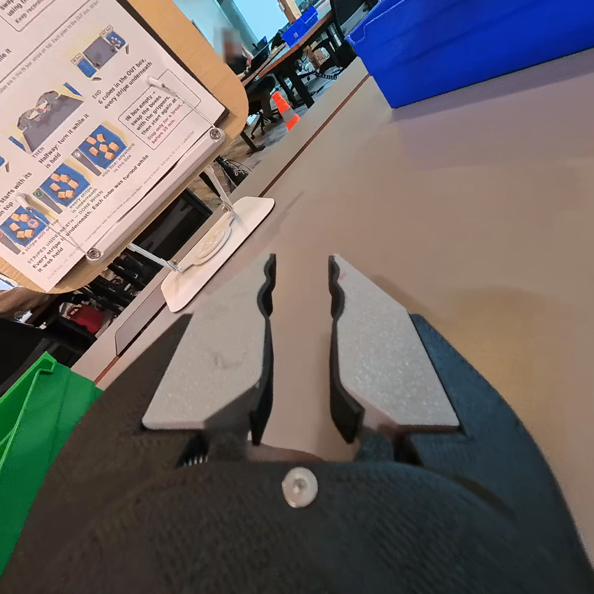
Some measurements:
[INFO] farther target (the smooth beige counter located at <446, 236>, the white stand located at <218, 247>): white stand
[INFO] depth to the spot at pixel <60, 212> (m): 0.314
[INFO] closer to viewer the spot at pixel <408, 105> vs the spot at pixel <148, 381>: spot at pixel <148, 381>
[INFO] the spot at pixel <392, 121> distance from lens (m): 0.362
